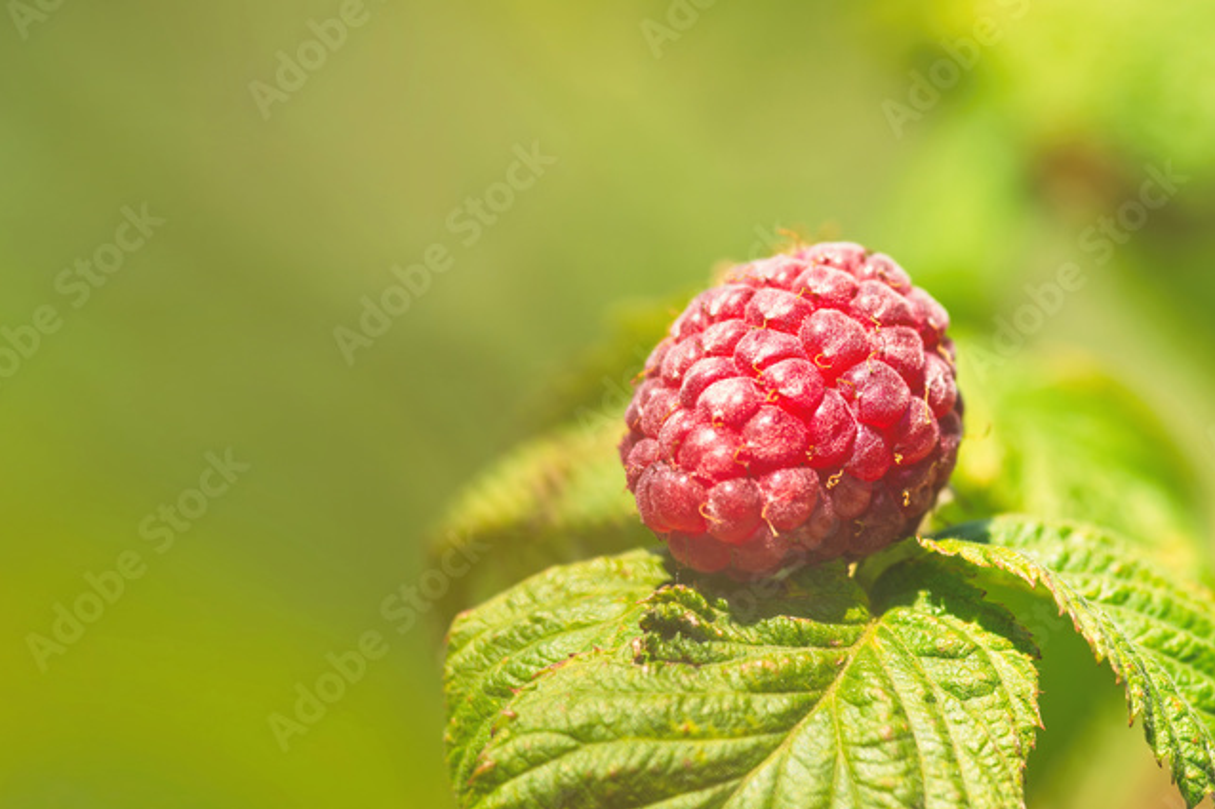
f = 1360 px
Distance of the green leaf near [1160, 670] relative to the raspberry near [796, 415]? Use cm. 2.2
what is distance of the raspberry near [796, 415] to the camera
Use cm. 6.7
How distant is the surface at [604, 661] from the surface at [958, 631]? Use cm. 1.7
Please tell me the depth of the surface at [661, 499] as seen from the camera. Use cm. 6.7
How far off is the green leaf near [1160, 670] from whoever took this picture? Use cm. 6.6
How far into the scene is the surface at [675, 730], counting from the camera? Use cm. 6.3
